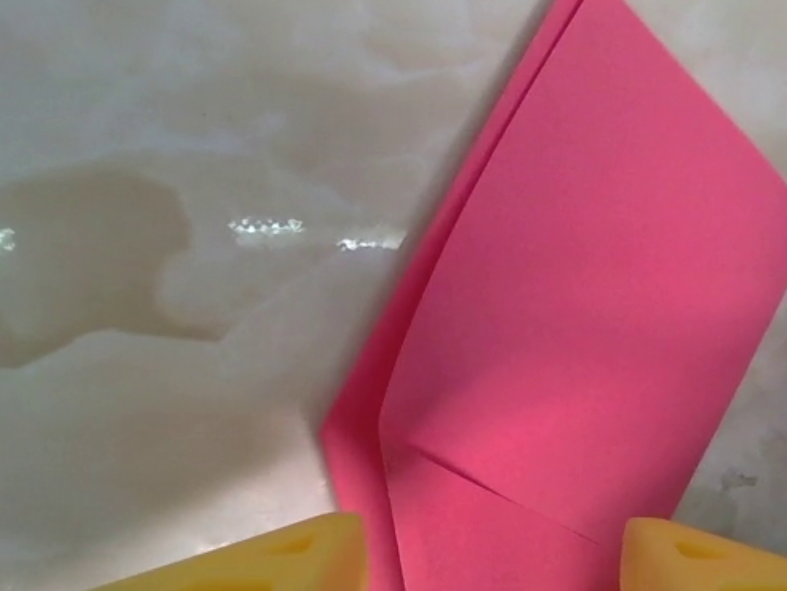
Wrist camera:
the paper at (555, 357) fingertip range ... 5 cm
